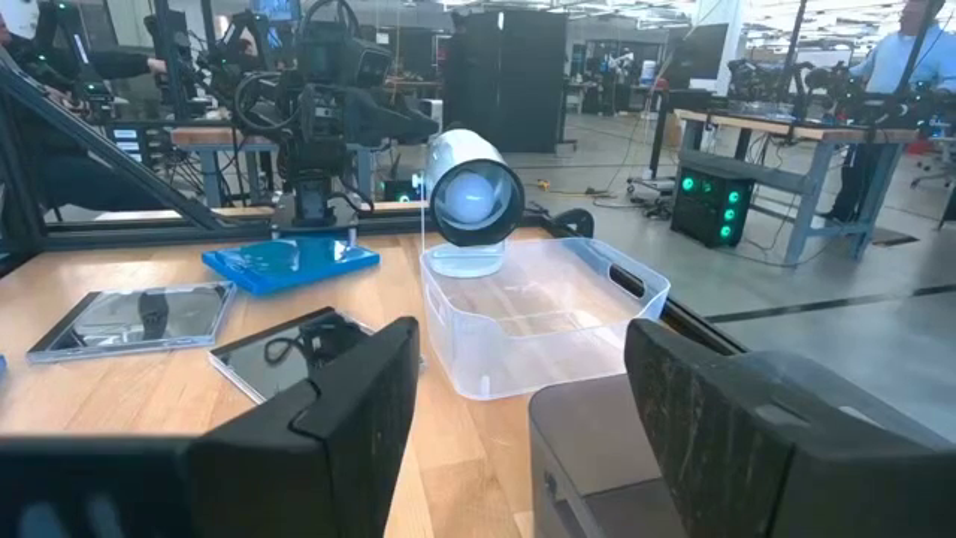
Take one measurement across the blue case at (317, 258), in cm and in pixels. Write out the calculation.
Physical span ≈ 17.5 cm
Edge pixels: (223, 275), (369, 250)
Span in pixels = √((369 − 223)² + (275 − 250)²) = 148 px
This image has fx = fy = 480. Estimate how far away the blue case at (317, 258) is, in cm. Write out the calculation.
Distance = focal length × physical span / span in pixels = 480 × 17.5 / 148 = 56.8 cm
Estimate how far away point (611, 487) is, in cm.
29.5
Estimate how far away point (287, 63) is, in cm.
62.7
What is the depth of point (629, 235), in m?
3.50
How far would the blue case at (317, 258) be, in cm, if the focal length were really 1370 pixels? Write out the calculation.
Distance = focal length × physical span / span in pixels = 1370 × 17.5 / 148 = 162.0 cm
